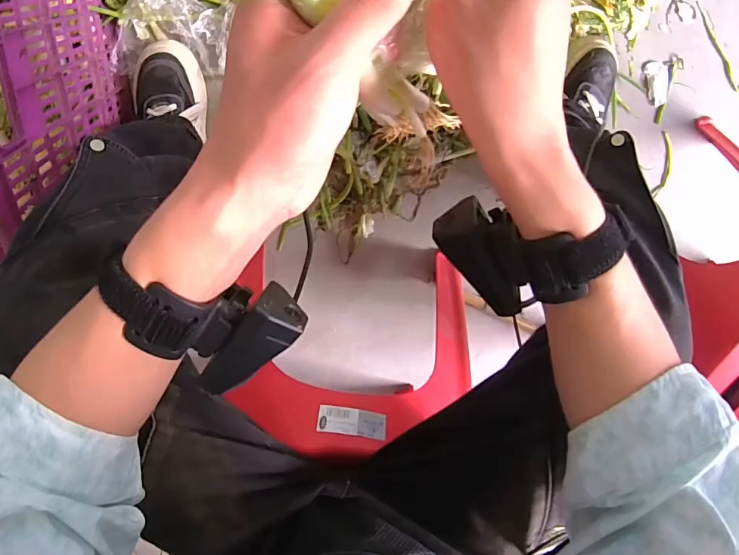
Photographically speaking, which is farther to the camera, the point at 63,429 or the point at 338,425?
the point at 338,425

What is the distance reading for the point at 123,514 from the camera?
23.8cm

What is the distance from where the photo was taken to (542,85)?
179 mm

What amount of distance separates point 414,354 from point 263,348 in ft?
2.579

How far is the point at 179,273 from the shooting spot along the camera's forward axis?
198 millimetres

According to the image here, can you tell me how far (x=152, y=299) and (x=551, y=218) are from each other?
0.620 feet

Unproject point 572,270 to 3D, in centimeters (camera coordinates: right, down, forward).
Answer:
(9.9, -0.3, 20.9)

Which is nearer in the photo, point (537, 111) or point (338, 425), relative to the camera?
point (537, 111)

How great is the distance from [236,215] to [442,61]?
0.369ft

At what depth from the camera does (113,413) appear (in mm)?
211

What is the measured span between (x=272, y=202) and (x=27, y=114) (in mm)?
414

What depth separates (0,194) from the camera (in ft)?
1.185

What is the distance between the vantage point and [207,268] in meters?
0.204

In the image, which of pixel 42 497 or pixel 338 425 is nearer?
pixel 42 497

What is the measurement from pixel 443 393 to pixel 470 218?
14.87 inches

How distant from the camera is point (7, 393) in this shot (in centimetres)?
19.5

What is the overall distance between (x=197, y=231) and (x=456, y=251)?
140 millimetres

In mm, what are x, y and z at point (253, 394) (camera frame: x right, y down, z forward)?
(-125, 130, 491)

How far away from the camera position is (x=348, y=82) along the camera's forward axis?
172 mm

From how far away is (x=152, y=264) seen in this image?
195 mm

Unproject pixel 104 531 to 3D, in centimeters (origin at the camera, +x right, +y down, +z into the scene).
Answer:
(-15.0, 15.6, 21.6)
